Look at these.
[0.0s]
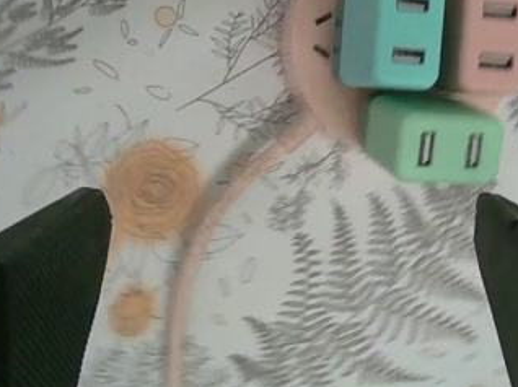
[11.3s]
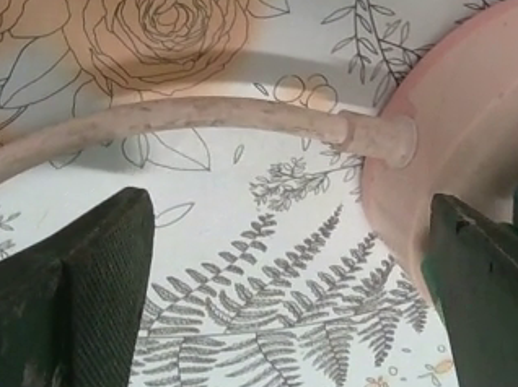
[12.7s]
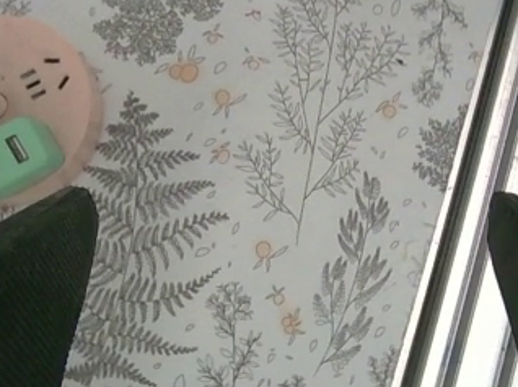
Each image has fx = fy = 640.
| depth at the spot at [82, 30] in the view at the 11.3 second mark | 13.3 cm |
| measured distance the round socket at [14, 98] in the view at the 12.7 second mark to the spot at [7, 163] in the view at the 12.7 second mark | 6.6 cm |
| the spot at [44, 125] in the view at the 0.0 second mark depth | 28.0 cm |
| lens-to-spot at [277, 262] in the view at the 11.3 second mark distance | 19.9 cm |
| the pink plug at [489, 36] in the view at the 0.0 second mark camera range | 21.8 cm |
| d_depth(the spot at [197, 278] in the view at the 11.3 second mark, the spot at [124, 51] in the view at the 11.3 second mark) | 5.2 cm |
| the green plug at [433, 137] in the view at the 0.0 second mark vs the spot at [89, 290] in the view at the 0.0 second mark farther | the green plug at [433, 137] in the view at the 0.0 second mark |
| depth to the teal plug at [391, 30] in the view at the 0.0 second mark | 21.3 cm |
